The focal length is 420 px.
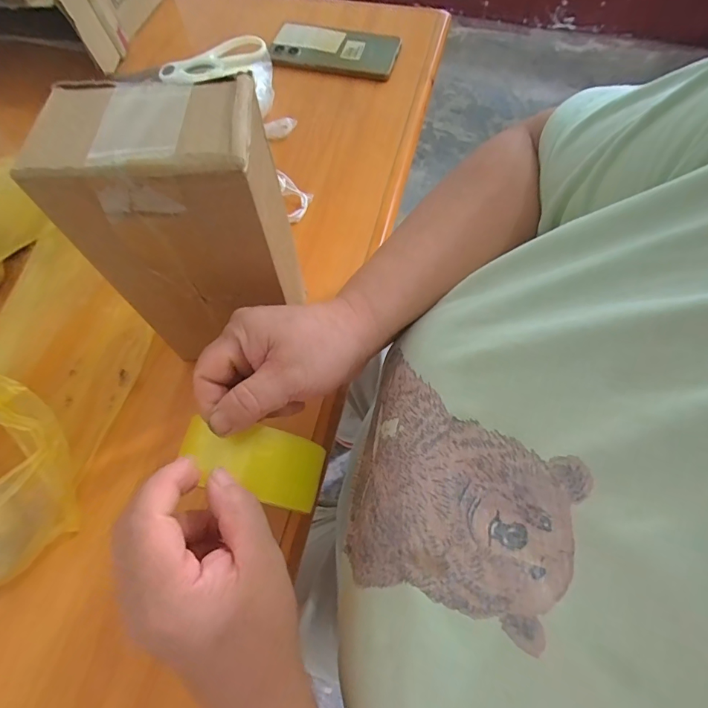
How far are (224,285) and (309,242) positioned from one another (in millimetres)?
175

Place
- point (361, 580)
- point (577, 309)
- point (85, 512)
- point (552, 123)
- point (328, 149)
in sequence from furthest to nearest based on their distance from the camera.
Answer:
1. point (328, 149)
2. point (85, 512)
3. point (552, 123)
4. point (361, 580)
5. point (577, 309)

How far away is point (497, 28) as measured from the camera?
64.08 inches

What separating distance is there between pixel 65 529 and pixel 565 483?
13.37 inches

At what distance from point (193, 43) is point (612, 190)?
730 millimetres

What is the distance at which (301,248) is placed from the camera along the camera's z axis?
16.86 inches

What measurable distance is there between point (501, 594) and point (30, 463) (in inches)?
12.41

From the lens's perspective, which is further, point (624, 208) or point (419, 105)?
point (419, 105)

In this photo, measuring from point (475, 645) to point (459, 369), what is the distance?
0.119 metres

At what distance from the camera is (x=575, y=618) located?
0.483ft

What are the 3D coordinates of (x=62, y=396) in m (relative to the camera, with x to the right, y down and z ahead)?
(-0.252, 0.037, 0.363)

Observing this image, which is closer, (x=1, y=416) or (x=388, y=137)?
(x=1, y=416)

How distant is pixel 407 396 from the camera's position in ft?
0.800

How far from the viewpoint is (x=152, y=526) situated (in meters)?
0.176

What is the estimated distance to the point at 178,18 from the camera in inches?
25.99

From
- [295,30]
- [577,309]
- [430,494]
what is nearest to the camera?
[577,309]

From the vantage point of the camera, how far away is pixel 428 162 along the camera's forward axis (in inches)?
54.80

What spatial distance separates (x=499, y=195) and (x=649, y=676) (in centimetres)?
25.0

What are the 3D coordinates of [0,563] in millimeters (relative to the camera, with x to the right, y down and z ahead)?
(-244, 145, 290)

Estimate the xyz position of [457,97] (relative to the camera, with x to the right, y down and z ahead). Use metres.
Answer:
(0.370, -0.920, 1.507)

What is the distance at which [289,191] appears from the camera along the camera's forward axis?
0.439 meters

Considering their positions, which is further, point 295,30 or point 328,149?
point 295,30

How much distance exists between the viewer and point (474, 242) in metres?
0.270
